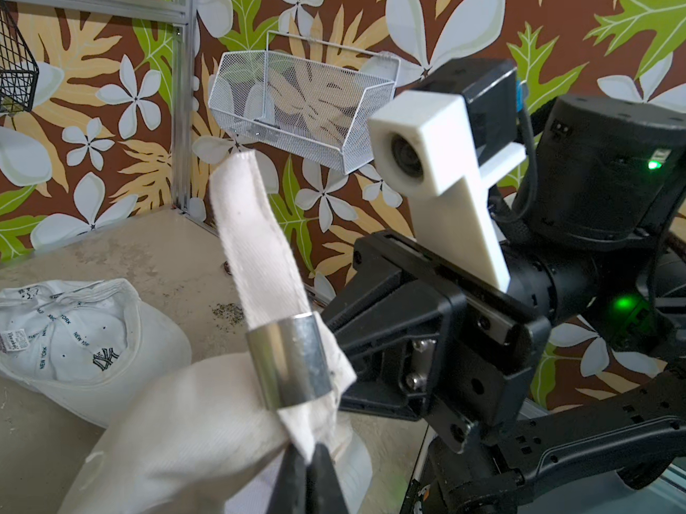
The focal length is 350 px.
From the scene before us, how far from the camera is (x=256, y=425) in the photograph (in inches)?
3.48

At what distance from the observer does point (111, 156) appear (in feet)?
2.250

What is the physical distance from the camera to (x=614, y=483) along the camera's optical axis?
0.581 meters

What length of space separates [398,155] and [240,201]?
0.072 meters

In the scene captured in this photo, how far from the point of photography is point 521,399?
0.519 ft

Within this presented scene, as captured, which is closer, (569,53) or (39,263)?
(569,53)

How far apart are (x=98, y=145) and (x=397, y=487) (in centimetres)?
75.9

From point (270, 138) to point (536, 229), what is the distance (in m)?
0.457

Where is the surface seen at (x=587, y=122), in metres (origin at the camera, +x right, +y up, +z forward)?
(0.110, 0.057, 0.175)

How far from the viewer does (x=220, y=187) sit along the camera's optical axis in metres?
0.092

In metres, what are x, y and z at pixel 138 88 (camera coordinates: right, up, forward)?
(-0.415, 0.318, 0.680)

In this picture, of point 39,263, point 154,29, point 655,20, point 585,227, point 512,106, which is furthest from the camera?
point 154,29

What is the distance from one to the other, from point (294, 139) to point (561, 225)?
0.409m

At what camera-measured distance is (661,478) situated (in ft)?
2.028

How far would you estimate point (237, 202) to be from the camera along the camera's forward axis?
0.296 ft

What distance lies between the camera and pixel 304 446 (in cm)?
8.3

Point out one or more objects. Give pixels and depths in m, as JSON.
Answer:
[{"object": "silver metal buckle", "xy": [288, 362], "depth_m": 0.085}, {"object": "cream strap", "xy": [261, 245], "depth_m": 0.088}]

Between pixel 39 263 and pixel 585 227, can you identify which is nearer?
pixel 585 227
